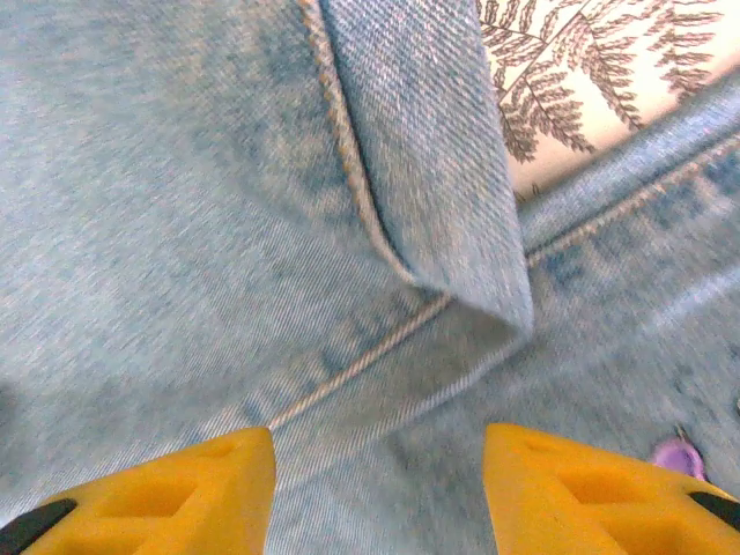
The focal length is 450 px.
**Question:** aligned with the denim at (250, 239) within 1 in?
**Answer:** no

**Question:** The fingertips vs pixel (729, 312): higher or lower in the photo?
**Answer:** lower

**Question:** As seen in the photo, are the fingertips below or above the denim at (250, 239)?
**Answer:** below

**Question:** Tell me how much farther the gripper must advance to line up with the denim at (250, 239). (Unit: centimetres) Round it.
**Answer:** 7 cm

